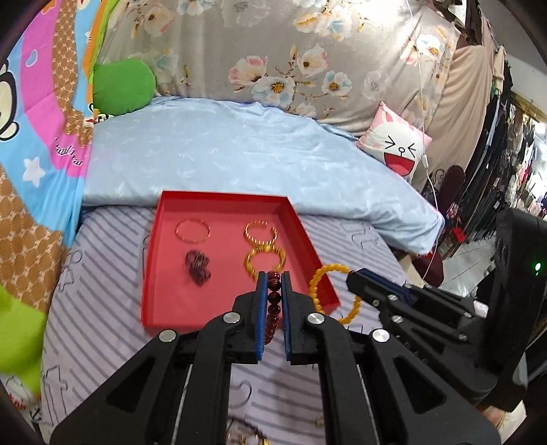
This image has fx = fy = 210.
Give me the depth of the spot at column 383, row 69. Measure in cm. The distance from the camera to the spot at column 383, row 69 is 83.4 centimeters.
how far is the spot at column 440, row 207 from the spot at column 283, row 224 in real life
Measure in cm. From the spot at column 283, row 224 to the spot at column 440, row 207 it is 135.3 centimeters.
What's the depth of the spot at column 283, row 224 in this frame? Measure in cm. The spot at column 283, row 224 appears at a camera distance of 41.5 centimeters.
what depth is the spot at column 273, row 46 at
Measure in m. From where the picture was taken, the spot at column 273, row 46 is about 0.737 meters away.
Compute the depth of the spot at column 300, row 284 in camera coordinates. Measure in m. The distance between the lens and the spot at column 300, row 284 is 0.318 meters.
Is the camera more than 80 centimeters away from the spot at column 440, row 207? Yes
